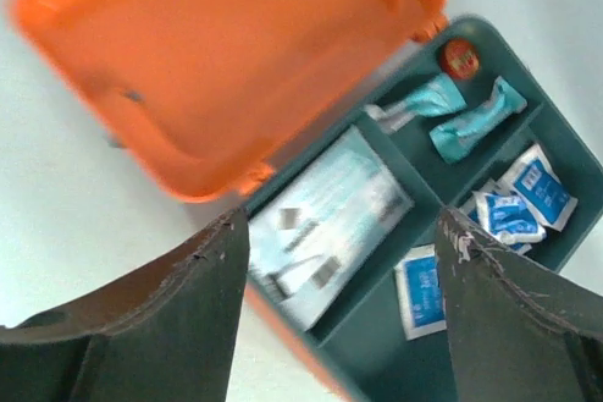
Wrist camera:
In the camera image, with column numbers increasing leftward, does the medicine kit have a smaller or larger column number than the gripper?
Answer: Larger.
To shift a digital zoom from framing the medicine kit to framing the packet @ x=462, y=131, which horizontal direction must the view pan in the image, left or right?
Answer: Right.
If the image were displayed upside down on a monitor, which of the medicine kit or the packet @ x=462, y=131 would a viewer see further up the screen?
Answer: The packet.
